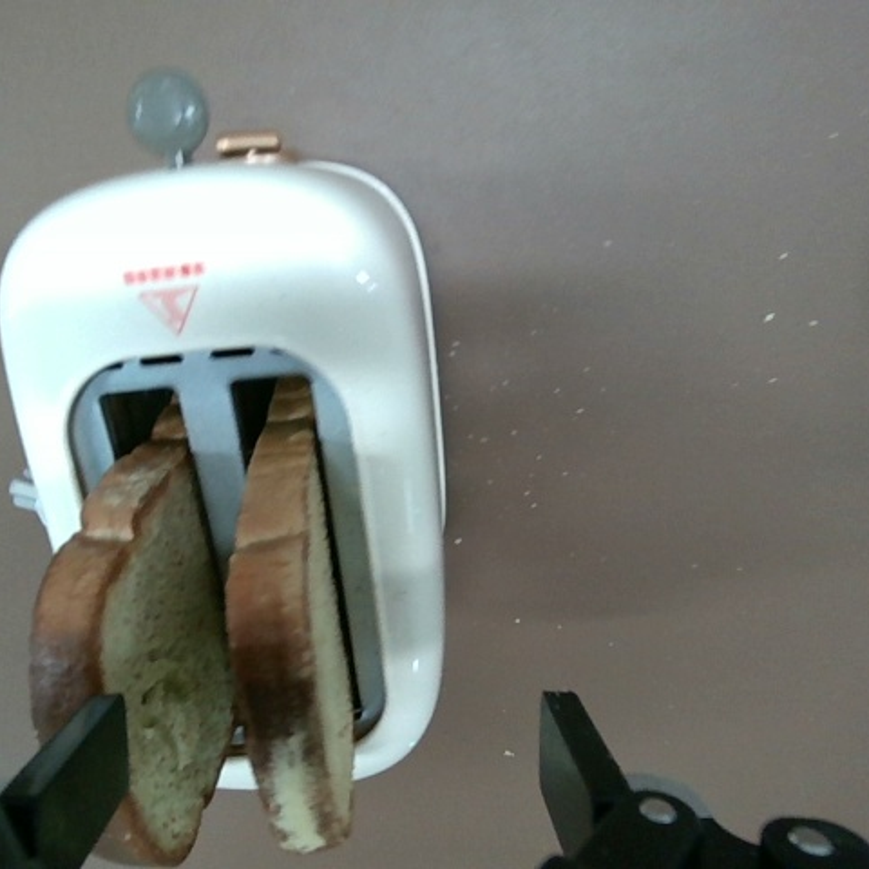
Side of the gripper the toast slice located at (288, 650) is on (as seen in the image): left
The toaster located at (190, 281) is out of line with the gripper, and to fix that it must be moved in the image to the right.
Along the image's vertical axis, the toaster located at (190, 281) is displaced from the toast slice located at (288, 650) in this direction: up.
